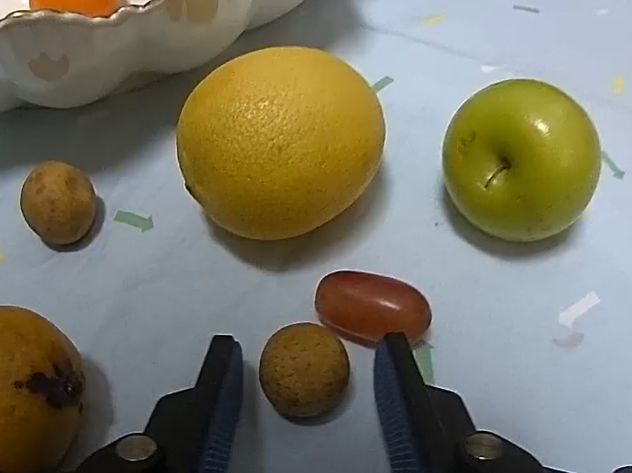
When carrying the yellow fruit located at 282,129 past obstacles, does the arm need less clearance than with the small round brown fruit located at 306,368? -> No.
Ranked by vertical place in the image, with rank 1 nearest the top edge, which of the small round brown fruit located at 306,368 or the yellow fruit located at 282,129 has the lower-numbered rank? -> The yellow fruit.
